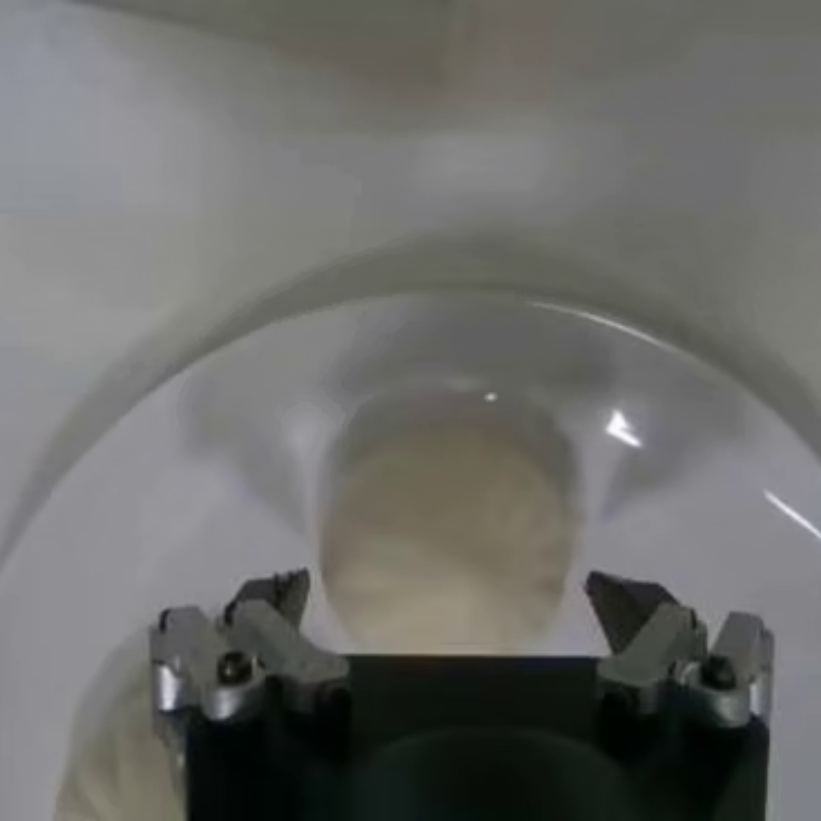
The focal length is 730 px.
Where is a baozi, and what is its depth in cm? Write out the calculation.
Pixel: (451, 532)
Opposite edges: (324, 538), (572, 538)
Size in the image = 572 - 324 = 248 px
Physical size ≈ 8.3 cm
Distance = focal length × physical size / size in the image = 730 × 8.3 / 248 = 24.4 cm
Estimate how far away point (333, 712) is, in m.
0.14
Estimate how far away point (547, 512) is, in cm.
24.7
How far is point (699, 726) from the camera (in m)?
0.14
